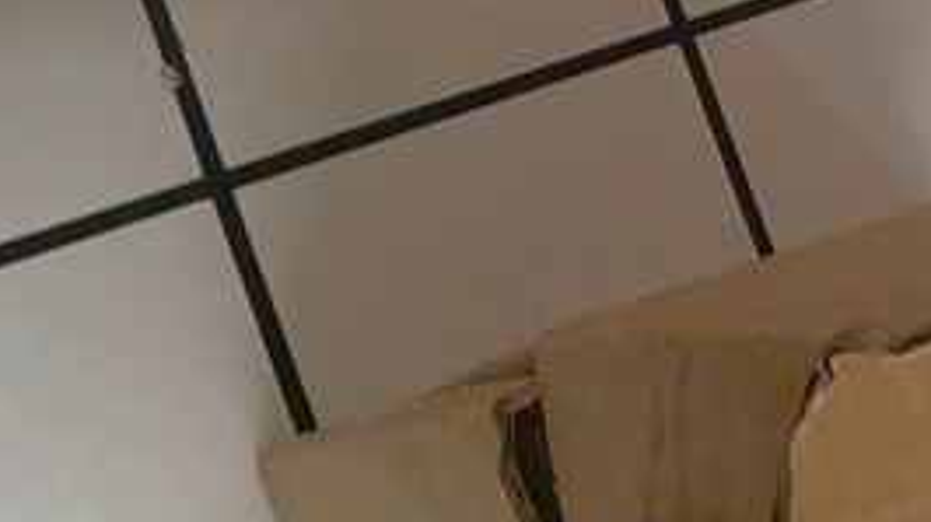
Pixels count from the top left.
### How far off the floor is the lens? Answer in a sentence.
The camera is at 0.259 m.

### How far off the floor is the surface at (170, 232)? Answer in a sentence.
It's 0.000 m up.

